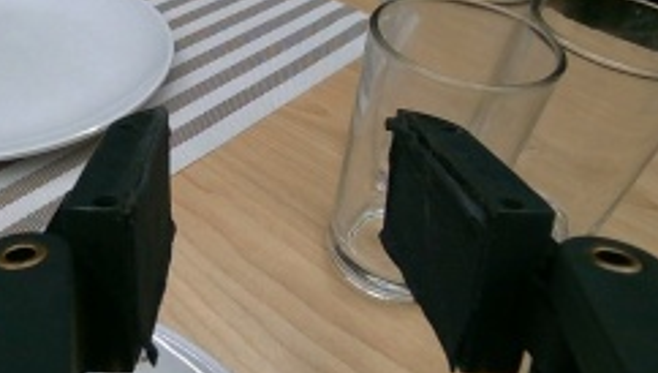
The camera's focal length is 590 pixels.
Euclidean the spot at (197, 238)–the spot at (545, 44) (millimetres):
157
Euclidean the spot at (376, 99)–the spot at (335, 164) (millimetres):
113
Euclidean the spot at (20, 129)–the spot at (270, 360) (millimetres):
172
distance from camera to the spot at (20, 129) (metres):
0.279
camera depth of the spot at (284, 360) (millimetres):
225
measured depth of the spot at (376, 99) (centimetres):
20.1
